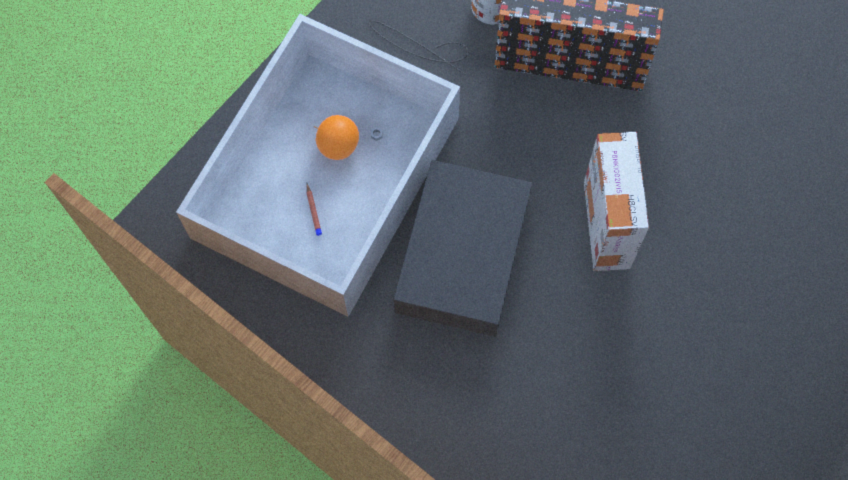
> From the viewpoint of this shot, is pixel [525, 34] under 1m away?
No
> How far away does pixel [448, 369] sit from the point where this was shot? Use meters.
2.01
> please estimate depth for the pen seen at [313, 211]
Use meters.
2.09
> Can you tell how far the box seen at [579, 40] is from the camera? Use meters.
2.05
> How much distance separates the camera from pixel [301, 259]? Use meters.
2.07
